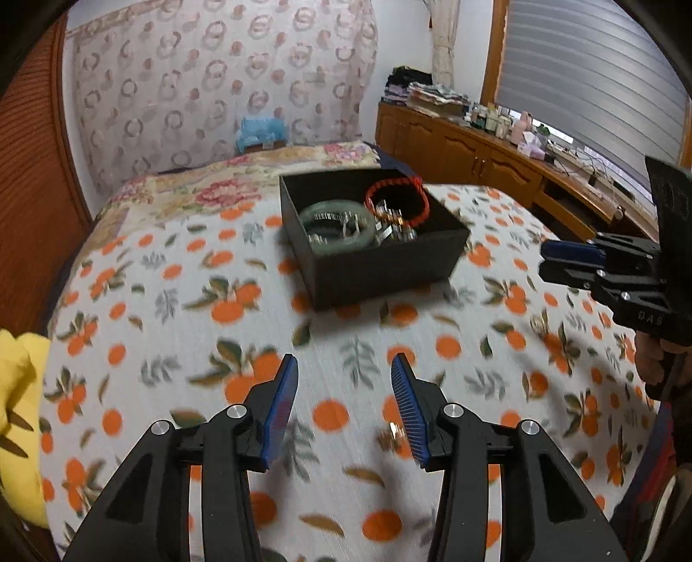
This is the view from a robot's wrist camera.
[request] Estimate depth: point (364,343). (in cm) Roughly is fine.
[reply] 18 cm
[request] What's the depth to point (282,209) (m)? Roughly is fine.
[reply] 0.24 m
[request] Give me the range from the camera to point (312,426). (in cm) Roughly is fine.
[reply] 14 cm
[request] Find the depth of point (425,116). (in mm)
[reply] 1446 mm
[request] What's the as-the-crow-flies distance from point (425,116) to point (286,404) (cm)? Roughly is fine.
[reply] 192 cm
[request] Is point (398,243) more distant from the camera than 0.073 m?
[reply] yes
